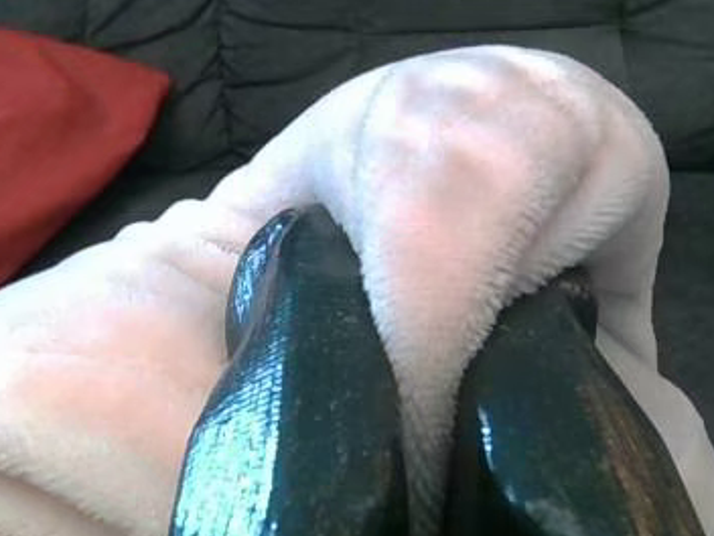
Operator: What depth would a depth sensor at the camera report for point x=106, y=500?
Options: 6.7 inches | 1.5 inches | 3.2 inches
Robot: 3.2 inches
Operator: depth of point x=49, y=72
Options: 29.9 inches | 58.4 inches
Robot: 29.9 inches
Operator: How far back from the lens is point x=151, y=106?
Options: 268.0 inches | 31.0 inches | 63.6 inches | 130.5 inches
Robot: 31.0 inches
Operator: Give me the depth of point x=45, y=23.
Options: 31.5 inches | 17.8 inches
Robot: 31.5 inches
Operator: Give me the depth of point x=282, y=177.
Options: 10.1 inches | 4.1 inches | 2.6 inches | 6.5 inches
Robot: 4.1 inches
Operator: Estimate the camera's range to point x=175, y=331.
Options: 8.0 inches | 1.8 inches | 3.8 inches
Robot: 3.8 inches
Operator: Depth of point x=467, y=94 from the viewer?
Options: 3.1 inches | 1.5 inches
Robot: 3.1 inches
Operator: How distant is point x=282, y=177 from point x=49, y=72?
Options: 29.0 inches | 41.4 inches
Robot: 29.0 inches
